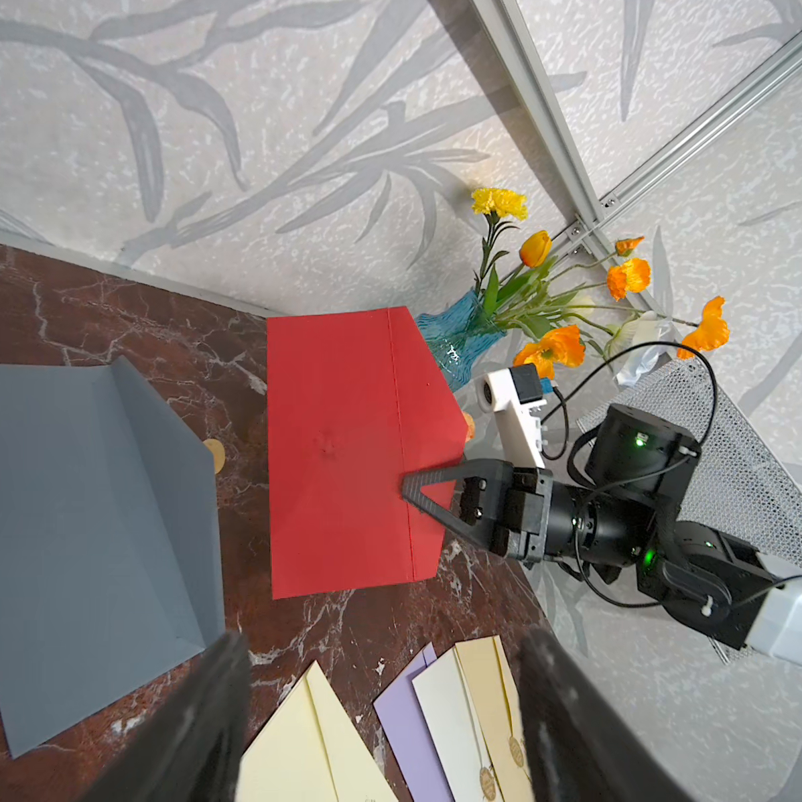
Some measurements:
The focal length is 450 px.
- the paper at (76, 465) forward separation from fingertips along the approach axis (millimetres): 198
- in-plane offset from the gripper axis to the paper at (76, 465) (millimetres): left: 214 / down: 93
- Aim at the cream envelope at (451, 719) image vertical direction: down
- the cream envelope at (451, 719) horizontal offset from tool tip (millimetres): right: 67
